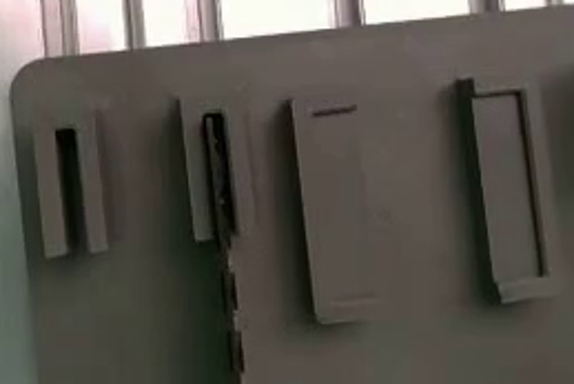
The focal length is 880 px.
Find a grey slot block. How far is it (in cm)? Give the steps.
Pixel: (510, 163)
Endpoints: (499, 83), (526, 299)
Apparent size = sqrt((526 - 499)**2 + (299 - 83)**2) = 218 px
Actual size ~ 5.6 cm
Distance = focal length * actual size / apparent size = 880 * 5.6 / 218 = 22.6 cm
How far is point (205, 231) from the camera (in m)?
0.220
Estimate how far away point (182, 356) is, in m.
0.231
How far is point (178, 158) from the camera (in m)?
0.233
